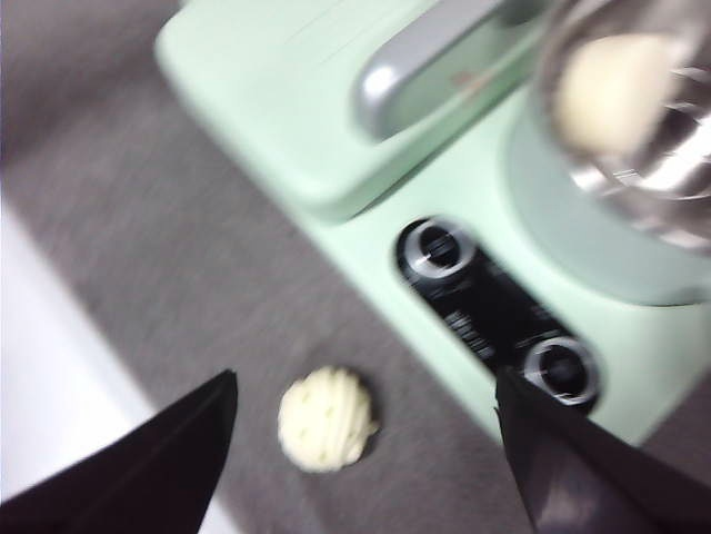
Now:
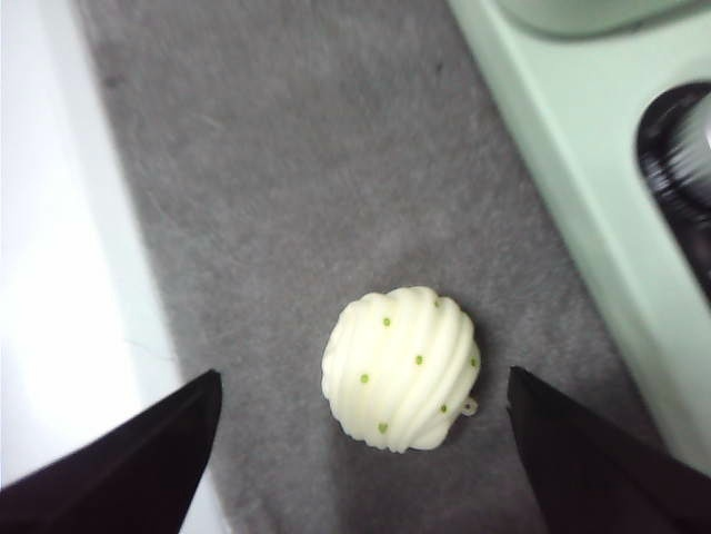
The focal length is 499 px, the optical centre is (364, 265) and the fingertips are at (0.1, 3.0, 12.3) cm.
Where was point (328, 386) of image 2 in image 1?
[285, 447]
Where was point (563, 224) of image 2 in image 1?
[378, 315]
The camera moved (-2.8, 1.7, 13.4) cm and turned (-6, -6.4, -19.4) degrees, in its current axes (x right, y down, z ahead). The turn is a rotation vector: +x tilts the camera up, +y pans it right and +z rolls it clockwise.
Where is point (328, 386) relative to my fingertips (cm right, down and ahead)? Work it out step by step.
In image 1: (285, 447)
Lens distortion: small
With the camera's turn undone = (285, 447) rotated by (6, 6.4, 19.4) degrees = (297, 363)
Shift in x = 297 - 328 = -31 px
Pixels from centre = 297 - 364 = -67 px
Depth = (focal length · move right - pixels from centre · move ahead) / shift = (499 · (-2.8) - (-67) · 13.4) / (-31) = (-1397.2 - (-897.8)) / (-31) = -499.4 / (-31) = 16.1 cm
Right of the camera = (x - centre x) · depth / focal length = (328 - 364) · 16.1 / 499 = -1.2 cm
Down from the camera = (y - centre y) · depth / focal length = (386 - 265) · 16.1 / 499 = 3.9 cm
Offset = (right, down, depth) - fingertips = (-1.2, 3.9, 16.1) - (0.1, 3.0, 12.3) = (-1.3, 0.9, 3.8) cm
Between the fingers? no
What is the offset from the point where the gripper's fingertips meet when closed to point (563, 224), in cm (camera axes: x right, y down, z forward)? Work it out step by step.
In image 1: (378, 315)
Lens distortion: small
With the camera's turn undone = (378, 315) rotated by (6, 6.4, 19.4) degrees = (424, 275)
Shift in x = 424 - 563 = -139 px
Pixels from centre = 424 - 364 = 60 px
Depth = (focal length · move right - pixels from centre · move ahead) / shift = (499 · (-2.8) - 60 · 13.4) / (-139) = (-1397.2 - 804) / (-139) = -2201.2 / (-139) = 15.8 cm
Right of the camera = (x - centre x) · depth / focal length = (563 - 364) · 15.8 / 499 = 6.3 cm
Down from the camera = (y - centre y) · depth / focal length = (224 - 265) · 15.8 / 499 = -1.3 cm
Offset = (right, down, depth) - fingertips = (6.3, -1.3, 15.8) - (0.1, 3.0, 12.3) = (6.2, -4.3, 3.5) cm
Between the fingers? no
